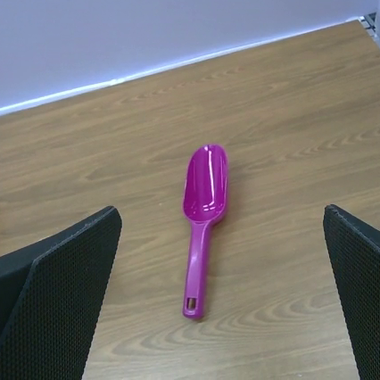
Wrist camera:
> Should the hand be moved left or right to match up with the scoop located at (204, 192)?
Relative to the end effector, the scoop located at (204, 192) falls on the left.
